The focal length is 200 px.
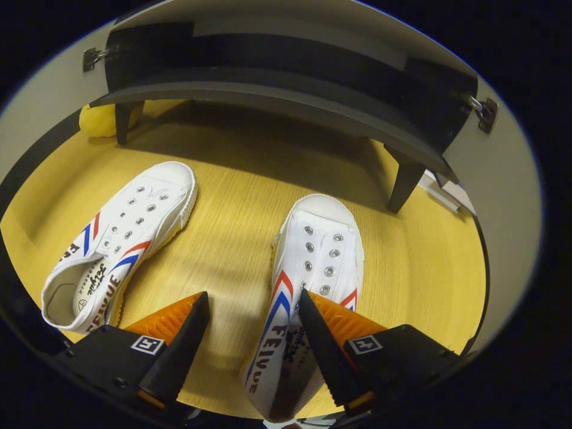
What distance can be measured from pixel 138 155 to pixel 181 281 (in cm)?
22.1

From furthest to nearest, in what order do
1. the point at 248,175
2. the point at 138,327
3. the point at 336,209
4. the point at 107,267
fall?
the point at 248,175 → the point at 336,209 → the point at 107,267 → the point at 138,327

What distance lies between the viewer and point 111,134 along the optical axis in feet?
0.659

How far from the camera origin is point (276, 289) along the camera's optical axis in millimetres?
123

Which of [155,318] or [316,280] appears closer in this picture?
[155,318]

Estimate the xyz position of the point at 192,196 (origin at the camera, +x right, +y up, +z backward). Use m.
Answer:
(-0.091, 0.021, -0.168)

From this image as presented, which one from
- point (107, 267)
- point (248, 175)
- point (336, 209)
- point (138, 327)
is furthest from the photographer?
point (248, 175)

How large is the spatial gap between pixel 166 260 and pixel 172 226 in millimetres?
38

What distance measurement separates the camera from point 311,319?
0.356 ft

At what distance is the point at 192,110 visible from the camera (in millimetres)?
308

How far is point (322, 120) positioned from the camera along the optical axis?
0.508 feet

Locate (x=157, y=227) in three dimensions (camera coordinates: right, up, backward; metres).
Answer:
(-0.105, -0.012, -0.128)

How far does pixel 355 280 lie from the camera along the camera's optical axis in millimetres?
145

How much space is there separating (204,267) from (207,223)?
0.052 metres

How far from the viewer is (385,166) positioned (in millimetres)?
339

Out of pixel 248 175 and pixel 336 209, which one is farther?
pixel 248 175

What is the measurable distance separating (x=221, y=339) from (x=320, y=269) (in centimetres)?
10.8

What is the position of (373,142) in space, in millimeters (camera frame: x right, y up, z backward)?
(218, 194, -394)

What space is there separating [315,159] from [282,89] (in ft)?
0.463

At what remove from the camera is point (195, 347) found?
83mm

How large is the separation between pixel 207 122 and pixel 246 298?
324mm

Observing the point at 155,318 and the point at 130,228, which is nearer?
the point at 155,318

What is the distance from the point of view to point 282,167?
252mm
